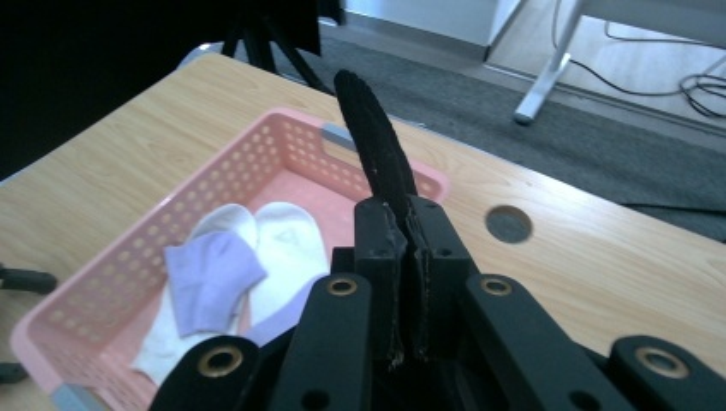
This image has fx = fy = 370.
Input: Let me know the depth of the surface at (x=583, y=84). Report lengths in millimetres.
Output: Looks like 1510 millimetres.
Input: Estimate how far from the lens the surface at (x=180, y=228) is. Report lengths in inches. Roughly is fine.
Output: 14 inches or so.
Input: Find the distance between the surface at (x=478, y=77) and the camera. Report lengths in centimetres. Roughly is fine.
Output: Estimated at 156 centimetres.
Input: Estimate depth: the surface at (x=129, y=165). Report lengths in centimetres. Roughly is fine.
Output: Close to 46 centimetres.
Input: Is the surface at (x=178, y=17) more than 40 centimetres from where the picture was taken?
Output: yep
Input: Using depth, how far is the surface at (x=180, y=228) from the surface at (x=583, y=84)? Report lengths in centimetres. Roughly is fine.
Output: I get 166 centimetres.
